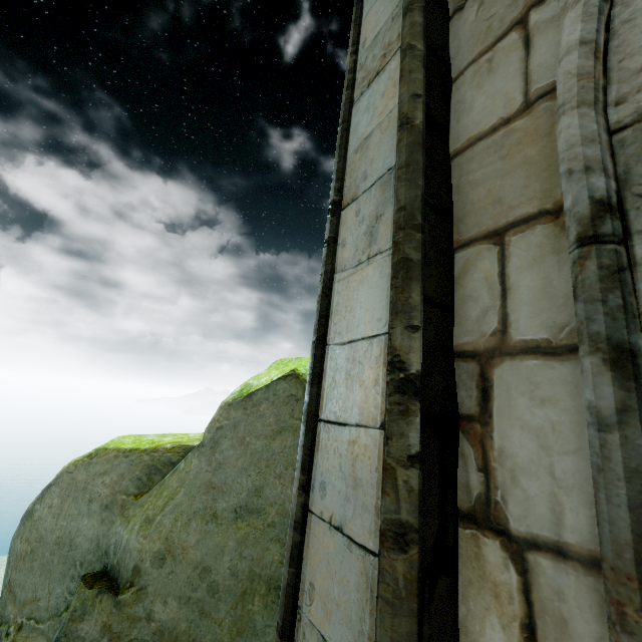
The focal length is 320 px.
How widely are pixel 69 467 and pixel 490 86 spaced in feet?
16.0

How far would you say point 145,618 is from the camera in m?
2.40

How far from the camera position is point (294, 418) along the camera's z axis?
2.85 meters

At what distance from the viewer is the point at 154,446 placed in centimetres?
355

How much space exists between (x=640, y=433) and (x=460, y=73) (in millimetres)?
1329

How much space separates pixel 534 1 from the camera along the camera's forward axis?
101 centimetres

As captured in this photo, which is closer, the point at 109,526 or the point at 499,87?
the point at 499,87

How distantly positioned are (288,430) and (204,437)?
862mm

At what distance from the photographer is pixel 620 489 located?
1.75 feet

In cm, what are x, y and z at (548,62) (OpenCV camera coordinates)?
(65, -73, 91)

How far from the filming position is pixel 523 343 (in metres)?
0.79

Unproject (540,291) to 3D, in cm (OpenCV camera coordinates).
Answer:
(54, -7, 79)

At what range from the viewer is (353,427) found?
1066 millimetres

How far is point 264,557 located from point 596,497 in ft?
8.22

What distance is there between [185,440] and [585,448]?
3919 mm

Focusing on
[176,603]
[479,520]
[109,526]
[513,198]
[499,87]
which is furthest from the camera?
[109,526]

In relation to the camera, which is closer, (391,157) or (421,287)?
(421,287)

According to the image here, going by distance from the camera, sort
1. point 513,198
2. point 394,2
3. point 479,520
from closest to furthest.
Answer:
point 479,520, point 513,198, point 394,2

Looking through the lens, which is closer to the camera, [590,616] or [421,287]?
[590,616]

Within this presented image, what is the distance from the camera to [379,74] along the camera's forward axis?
1.48 m

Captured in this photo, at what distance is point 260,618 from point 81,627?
1.48 meters

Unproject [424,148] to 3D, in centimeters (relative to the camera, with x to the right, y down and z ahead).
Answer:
(36, -59, 111)

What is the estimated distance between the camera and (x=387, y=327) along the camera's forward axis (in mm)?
1031
